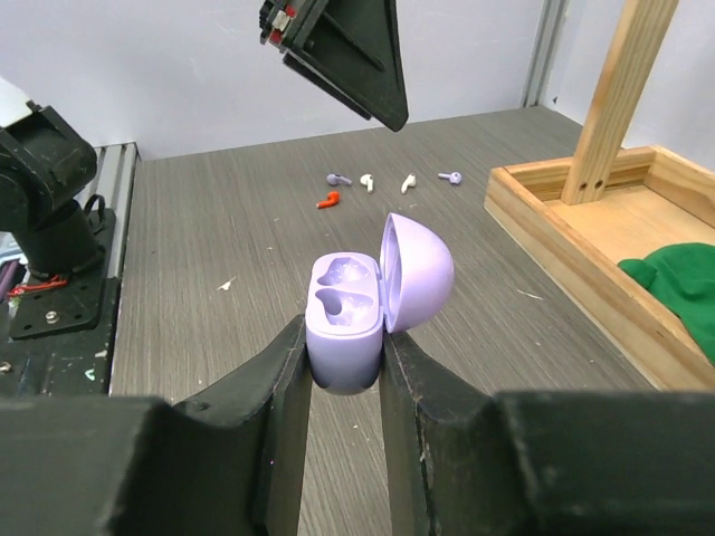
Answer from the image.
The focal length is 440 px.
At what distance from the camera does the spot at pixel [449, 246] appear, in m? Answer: 0.473m
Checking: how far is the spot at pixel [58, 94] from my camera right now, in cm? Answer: 61.3cm
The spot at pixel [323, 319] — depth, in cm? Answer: 11.2cm
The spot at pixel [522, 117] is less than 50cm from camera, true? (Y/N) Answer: N
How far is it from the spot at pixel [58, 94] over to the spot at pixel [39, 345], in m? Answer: 0.425m
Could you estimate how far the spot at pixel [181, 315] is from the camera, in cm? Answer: 39.8cm
